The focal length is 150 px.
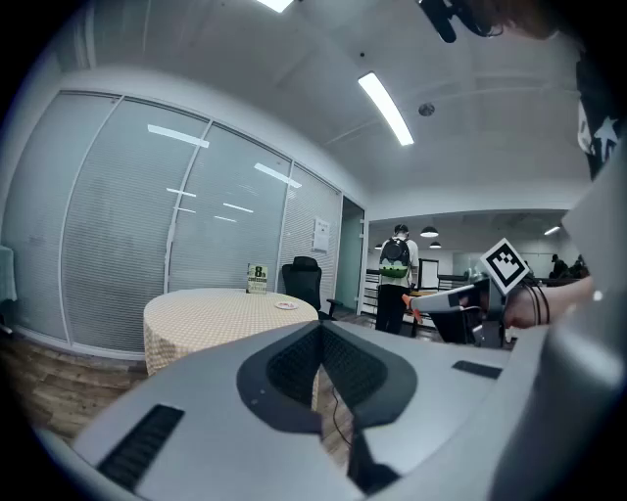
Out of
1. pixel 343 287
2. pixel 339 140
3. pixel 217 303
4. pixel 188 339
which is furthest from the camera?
pixel 343 287

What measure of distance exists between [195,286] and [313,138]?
99.24 inches

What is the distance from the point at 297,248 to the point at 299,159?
4.072ft

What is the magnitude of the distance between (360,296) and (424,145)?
330.8 centimetres

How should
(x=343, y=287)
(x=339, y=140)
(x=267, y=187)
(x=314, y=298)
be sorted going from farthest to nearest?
1. (x=343, y=287)
2. (x=339, y=140)
3. (x=314, y=298)
4. (x=267, y=187)

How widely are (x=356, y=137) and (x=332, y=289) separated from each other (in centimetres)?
257.6

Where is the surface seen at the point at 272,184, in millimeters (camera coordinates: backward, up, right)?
(-1598, 766, -491)

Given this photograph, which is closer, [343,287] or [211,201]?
[211,201]

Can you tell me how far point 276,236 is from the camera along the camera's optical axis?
1.653 metres

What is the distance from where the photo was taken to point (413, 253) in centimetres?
148.5

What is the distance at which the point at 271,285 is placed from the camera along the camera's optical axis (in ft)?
5.265

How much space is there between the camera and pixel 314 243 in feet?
6.775

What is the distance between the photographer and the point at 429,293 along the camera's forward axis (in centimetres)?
175.6

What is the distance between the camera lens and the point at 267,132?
1498 millimetres

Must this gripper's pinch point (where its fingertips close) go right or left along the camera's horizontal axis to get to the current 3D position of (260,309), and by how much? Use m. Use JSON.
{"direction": "left", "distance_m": 0.329}

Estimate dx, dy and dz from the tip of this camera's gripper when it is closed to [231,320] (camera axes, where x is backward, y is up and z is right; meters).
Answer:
(-0.488, -0.274, -0.396)

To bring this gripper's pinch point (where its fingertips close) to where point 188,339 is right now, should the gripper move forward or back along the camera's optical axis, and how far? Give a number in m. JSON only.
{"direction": "forward", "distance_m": 0.255}

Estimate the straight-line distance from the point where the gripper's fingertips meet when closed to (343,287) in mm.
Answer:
3117

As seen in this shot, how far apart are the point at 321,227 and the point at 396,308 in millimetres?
1467

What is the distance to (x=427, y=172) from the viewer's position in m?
2.428

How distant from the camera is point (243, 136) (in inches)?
51.04

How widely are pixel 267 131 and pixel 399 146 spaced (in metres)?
2.279

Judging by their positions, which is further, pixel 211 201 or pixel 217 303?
pixel 211 201

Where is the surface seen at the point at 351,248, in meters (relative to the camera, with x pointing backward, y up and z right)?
(-3.139, 0.048, 0.777)

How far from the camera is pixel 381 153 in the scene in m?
2.422

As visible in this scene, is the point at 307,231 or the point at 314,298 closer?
the point at 314,298

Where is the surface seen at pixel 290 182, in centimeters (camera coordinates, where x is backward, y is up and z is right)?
(-177.4, 86.6, -31.5)
